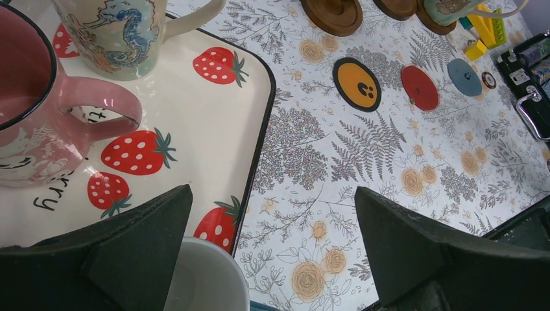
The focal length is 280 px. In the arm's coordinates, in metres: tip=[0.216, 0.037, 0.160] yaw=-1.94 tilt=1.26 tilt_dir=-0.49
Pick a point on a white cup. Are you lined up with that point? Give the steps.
White cup: at (209, 288)
Going straight down, the gripper lands at: (221, 225)
Gap right in the picture ≈ -0.015 m
Gap up in the picture ≈ -0.054 m
Picture right, in the arm's axes = (cos(yaw), sin(yaw)) = (cos(-1.94), sin(-1.94)) = (-0.361, -0.933)
Picture up, in the arm's axes = (-sin(yaw), cos(yaw)) = (0.933, -0.361)
Move = gap right × picture right + gap up × picture up = -0.015 × (-0.361, -0.933) + (-0.054) × (0.933, -0.361) = (-0.045, 0.033) m
Target = tip + move = (0.216, 0.037) + (-0.045, 0.033) = (0.171, 0.070) m
Length of the move = √((-0.045)² + 0.033²) = 0.056 m
Lined up (within 0.02 m)? 0.056 ≥ 0.02, so no
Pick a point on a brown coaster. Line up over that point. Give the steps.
Brown coaster: at (334, 14)
Going straight down, the gripper lands at: (221, 225)
Gap right in the picture ≈ 0.150 m
Gap up in the picture ≈ 0.329 m
Picture right, in the arm's axes = (cos(yaw), sin(yaw)) = (cos(-1.94), sin(-1.94)) = (-0.361, -0.933)
Picture up, in the arm's axes = (-sin(yaw), cos(yaw)) = (0.933, -0.361)
Move = gap right × picture right + gap up × picture up = 0.150 × (-0.361, -0.933) + 0.329 × (0.933, -0.361) = (0.253, -0.259) m
Target = tip + move = (0.216, 0.037) + (0.253, -0.259) = (0.469, -0.222) m
Length of the move = √(0.253² + (-0.259)²) = 0.362 m
Lined up before moving (within 0.02 m)? 0.362 ≥ 0.02, so no
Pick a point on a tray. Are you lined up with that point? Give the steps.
Tray: at (213, 116)
Going straight down, the gripper lands at: (221, 225)
Gap right in the picture ≈ -0.019 m
Gap up in the picture ≈ 0.117 m
Picture right, in the arm's axes = (cos(yaw), sin(yaw)) = (cos(-1.94), sin(-1.94)) = (-0.361, -0.933)
Picture up, in the arm's axes = (-sin(yaw), cos(yaw)) = (0.933, -0.361)
Move = gap right × picture right + gap up × picture up = -0.019 × (-0.361, -0.933) + 0.117 × (0.933, -0.361) = (0.116, -0.025) m
Target = tip + move = (0.216, 0.037) + (0.116, -0.025) = (0.332, 0.012) m
Length of the move = √(0.116² + (-0.025)²) = 0.119 m
Lined up (within 0.02 m)? 0.119 ≥ 0.02, so no
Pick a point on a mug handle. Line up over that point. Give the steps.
Mug handle: at (113, 98)
Going straight down, the gripper lands at: (221, 225)
Gap right in the picture ≈ -0.093 m
Gap up in the picture ≈ 0.060 m
Picture right, in the arm's axes = (cos(yaw), sin(yaw)) = (cos(-1.94), sin(-1.94)) = (-0.361, -0.933)
Picture up, in the arm's axes = (-sin(yaw), cos(yaw)) = (0.933, -0.361)
Move = gap right × picture right + gap up × picture up = -0.093 × (-0.361, -0.933) + 0.060 × (0.933, -0.361) = (0.090, 0.065) m
Target = tip + move = (0.216, 0.037) + (0.090, 0.065) = (0.306, 0.102) m
Length of the move = √(0.090² + 0.065²) = 0.111 m
Lined up before moving (within 0.02 m)? 0.111 ≥ 0.02, so no
